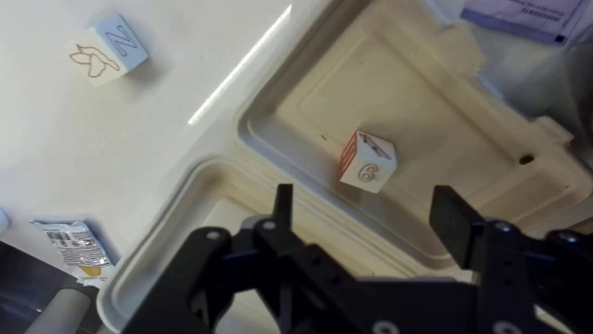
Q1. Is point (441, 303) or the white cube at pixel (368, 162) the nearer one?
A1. Point (441, 303) is in front.

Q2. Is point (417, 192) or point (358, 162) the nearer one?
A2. Point (358, 162) is in front.

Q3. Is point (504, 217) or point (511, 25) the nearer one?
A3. Point (511, 25) is in front.

